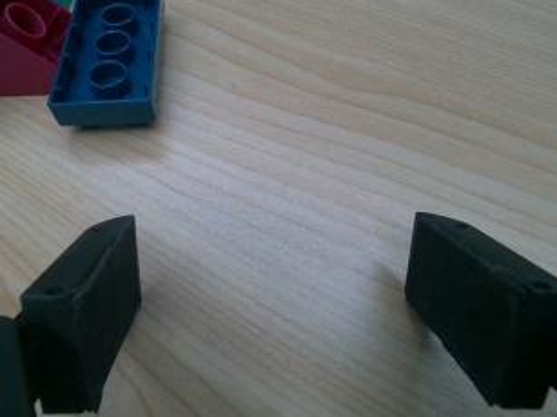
distance from camera to the point at column 62, row 310: 6 cm.
distance from camera to the point at column 158, row 272: 10 cm.
distance from camera to the point at column 166, row 254: 11 cm.
